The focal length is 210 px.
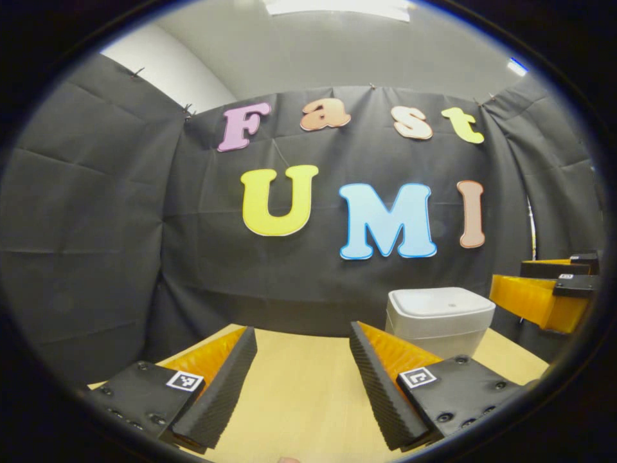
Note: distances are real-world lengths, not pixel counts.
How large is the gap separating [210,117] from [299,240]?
695 millimetres

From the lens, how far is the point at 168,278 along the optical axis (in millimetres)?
615

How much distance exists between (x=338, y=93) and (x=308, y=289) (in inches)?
28.93

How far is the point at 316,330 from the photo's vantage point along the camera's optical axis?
1.694 ft

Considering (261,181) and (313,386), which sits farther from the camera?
(261,181)

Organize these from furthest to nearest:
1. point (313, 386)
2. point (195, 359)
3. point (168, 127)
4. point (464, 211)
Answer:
point (168, 127) → point (464, 211) → point (313, 386) → point (195, 359)

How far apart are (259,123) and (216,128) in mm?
186

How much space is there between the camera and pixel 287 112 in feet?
1.960

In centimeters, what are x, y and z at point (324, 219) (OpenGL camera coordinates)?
(4.2, 3.5, -53.8)

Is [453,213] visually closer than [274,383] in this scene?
No

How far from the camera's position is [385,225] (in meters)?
0.493

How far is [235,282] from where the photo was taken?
1.859 feet

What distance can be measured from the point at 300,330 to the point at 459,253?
503 millimetres

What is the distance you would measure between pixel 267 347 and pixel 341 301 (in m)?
0.240

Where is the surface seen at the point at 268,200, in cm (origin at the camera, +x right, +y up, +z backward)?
(-11.4, 10.2, -57.4)

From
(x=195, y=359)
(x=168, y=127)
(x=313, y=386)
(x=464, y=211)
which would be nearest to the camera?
(x=195, y=359)

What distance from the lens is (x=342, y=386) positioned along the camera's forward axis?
27.8cm

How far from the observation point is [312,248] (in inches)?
21.18

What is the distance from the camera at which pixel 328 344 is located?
0.469m

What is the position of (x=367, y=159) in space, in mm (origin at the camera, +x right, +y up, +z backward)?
(165, 227, -524)

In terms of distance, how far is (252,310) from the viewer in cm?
55.2

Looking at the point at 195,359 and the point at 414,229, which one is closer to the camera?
the point at 195,359

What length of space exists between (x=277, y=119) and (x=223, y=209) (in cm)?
39.3
